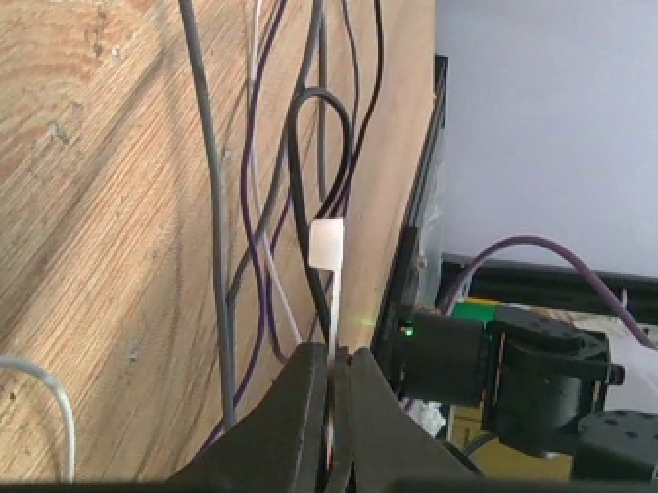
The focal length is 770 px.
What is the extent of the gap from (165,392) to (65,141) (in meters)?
0.08

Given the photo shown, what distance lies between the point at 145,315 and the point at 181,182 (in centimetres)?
3.5

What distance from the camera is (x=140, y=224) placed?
0.17 meters

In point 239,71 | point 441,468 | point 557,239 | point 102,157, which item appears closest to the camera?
point 441,468

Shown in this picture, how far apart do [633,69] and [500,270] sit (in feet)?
0.91

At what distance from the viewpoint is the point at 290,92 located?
0.27 metres

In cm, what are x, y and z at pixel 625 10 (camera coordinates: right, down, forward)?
(25.0, -19.8, 65.1)

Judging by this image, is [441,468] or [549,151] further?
[549,151]

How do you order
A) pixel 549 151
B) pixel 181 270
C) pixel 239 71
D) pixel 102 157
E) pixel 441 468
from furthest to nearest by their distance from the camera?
pixel 549 151 → pixel 239 71 → pixel 181 270 → pixel 102 157 → pixel 441 468

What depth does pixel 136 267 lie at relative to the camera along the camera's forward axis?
0.567 ft

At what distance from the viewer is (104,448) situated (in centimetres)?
16.8

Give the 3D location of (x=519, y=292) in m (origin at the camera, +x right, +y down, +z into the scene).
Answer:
(0.216, 0.053, 0.869)

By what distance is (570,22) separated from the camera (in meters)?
0.67

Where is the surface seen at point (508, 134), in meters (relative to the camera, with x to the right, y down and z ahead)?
(0.176, -0.111, 0.761)

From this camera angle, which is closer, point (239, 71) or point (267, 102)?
point (239, 71)

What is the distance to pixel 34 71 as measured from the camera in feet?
0.42

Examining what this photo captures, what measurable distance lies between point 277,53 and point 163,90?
83 mm

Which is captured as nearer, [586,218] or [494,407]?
[494,407]

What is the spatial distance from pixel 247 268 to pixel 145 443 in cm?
7.3

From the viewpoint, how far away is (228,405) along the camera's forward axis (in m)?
0.24

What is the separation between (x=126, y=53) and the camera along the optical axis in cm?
15.8

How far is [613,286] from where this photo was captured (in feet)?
2.80

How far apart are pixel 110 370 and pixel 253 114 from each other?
0.10m
